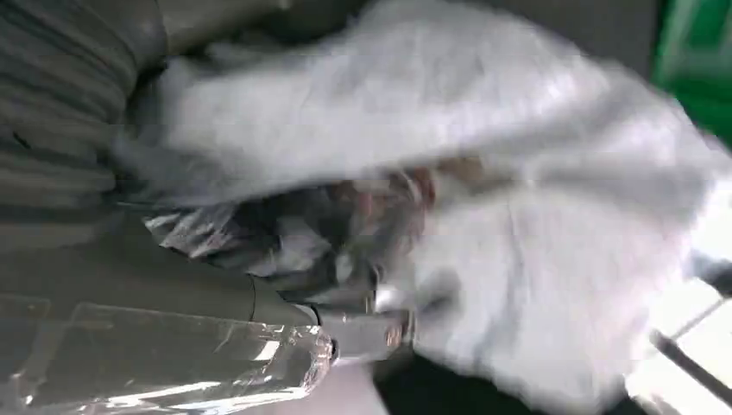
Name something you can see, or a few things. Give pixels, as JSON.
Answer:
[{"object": "parcel", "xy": [535, 284]}]

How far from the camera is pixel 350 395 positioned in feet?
0.960
